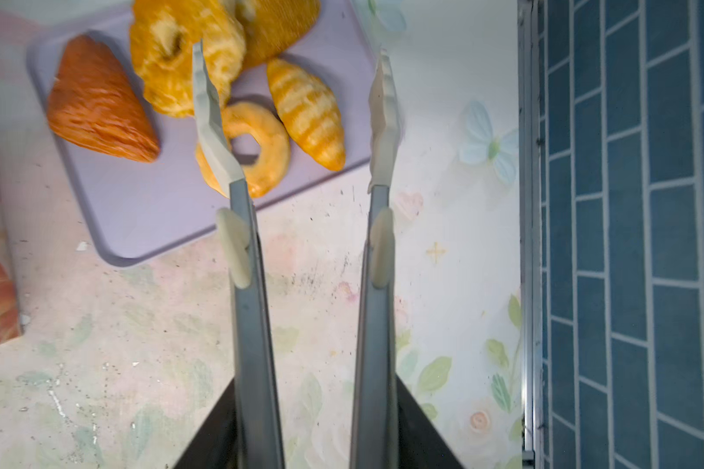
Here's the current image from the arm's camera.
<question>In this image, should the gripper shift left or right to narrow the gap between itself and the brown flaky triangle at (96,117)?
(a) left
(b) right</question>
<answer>(a) left</answer>
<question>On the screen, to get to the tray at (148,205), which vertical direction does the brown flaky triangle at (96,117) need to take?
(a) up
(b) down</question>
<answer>(b) down</answer>
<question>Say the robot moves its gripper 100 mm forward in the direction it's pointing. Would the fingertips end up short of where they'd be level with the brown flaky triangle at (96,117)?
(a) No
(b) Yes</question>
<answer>(b) Yes</answer>
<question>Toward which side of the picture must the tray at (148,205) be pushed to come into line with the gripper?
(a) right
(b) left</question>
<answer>(a) right</answer>
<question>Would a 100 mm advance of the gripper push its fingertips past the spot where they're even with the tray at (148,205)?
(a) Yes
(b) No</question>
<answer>(b) No</answer>
